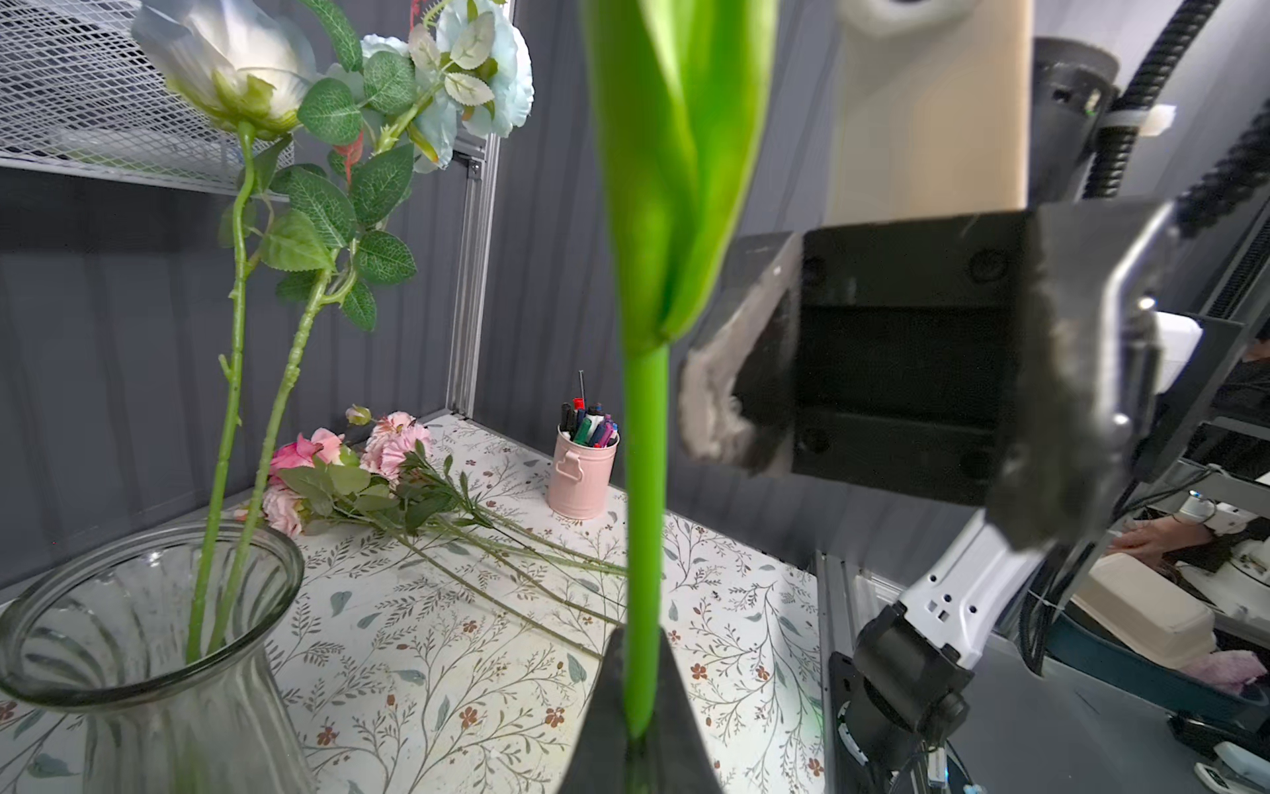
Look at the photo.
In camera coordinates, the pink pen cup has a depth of 63.4 centimeters.
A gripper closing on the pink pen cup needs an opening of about 8.4 centimeters.
